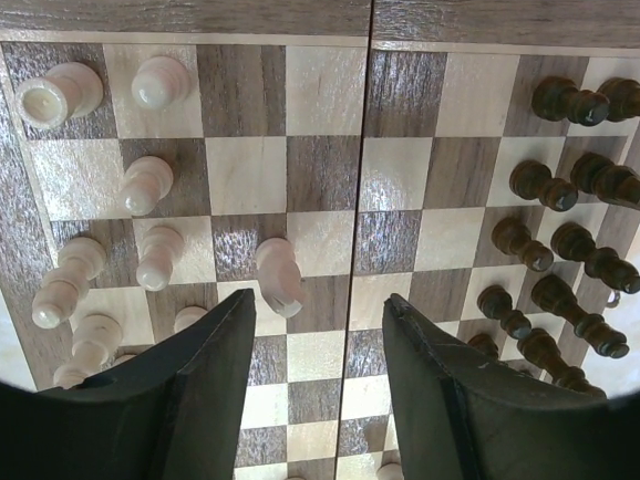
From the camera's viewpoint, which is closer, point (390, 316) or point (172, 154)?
point (390, 316)

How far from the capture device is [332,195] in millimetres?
174

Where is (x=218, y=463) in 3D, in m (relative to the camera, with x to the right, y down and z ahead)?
(-0.024, 0.052, 0.099)

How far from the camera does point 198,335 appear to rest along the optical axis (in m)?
0.101

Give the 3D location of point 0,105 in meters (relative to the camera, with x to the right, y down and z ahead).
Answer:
(-0.105, -0.044, 0.140)

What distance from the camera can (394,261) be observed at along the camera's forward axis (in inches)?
7.62

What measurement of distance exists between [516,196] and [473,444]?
15.2 cm

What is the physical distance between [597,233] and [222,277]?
7.00 inches

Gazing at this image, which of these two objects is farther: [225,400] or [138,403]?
[225,400]

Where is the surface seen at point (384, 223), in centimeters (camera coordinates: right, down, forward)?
(2.7, -0.7, 18.4)

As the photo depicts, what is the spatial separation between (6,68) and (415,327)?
0.149 meters

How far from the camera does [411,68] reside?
15.7 centimetres

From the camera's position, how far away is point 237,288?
0.185 m

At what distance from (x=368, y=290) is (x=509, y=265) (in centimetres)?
7.0

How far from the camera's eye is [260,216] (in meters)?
0.173

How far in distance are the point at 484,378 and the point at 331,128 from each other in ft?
0.363

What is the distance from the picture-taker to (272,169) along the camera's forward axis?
0.165 m

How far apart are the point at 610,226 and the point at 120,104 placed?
0.220 meters

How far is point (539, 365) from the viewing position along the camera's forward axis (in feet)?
0.719

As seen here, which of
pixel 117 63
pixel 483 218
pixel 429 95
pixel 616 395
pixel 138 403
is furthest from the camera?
pixel 616 395

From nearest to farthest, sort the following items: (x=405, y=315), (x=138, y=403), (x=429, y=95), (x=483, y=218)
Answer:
(x=138, y=403)
(x=405, y=315)
(x=429, y=95)
(x=483, y=218)

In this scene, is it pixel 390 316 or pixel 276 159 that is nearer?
pixel 390 316

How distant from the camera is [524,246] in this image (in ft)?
0.591
